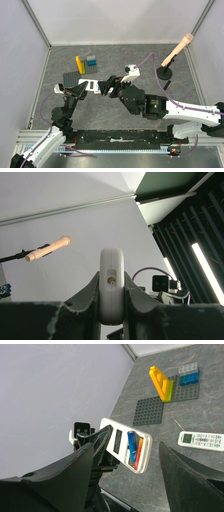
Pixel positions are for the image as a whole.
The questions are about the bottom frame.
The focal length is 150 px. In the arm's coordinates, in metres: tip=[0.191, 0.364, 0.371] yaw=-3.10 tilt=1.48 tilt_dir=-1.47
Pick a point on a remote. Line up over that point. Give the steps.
Remote: at (122, 450)
Going straight down, the gripper lands at: (208, 494)
Gap right in the picture ~ -0.044 m
Gap up in the picture ~ 0.027 m
Picture right, in the arm's axes = (cos(yaw), sin(yaw)) = (cos(-3.10), sin(-3.10)) = (-0.999, -0.042)
Picture up, in the arm's axes = (-sin(yaw), cos(yaw)) = (0.042, -0.999)
Move = gap right * picture right + gap up * picture up = -0.044 * (-0.999, -0.042) + 0.027 * (0.042, -0.999) = (0.045, -0.025) m
New position = tip + move = (0.191, 0.364) + (0.045, -0.025) = (0.236, 0.339) m
Distance to move = sqrt(0.045**2 + (-0.025)**2) = 0.051 m
Lined up before moving (within 0.02 m)? 0.051 >= 0.02, so no
